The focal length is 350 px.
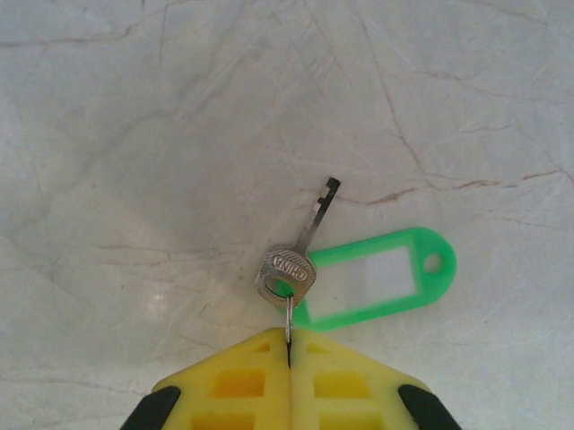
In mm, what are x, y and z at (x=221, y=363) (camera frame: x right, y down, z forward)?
(-13, 30, 73)

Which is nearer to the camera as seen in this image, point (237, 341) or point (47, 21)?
point (47, 21)

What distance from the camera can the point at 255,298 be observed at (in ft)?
0.313

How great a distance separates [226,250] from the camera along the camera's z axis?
0.092 m

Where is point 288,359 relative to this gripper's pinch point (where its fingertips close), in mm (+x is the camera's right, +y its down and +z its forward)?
(0, -5, -19)

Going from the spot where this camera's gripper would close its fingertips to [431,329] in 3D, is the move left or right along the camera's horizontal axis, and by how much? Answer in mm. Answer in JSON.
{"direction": "right", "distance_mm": 42}

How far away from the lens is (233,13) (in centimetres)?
7.8

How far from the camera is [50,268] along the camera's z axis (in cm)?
9.0

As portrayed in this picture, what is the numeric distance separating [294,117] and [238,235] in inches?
1.28

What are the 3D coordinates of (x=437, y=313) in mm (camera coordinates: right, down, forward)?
(44, 28, 101)

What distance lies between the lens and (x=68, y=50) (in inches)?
3.05

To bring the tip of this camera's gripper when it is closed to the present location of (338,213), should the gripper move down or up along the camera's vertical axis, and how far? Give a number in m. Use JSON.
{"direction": "up", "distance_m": 0.036}

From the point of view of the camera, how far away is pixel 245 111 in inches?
3.28

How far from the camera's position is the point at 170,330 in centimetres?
9.6

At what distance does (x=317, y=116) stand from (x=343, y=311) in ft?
0.174

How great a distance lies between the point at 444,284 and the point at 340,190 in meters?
0.041

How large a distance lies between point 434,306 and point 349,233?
1.35 inches

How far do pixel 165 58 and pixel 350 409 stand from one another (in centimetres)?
8.0

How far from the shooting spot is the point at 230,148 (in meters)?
0.085

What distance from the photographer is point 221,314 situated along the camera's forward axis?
9.6 centimetres

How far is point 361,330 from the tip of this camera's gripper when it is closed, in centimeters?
2.3

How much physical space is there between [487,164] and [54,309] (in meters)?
0.120

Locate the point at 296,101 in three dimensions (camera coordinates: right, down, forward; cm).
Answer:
(0.3, -2.7, 8.4)
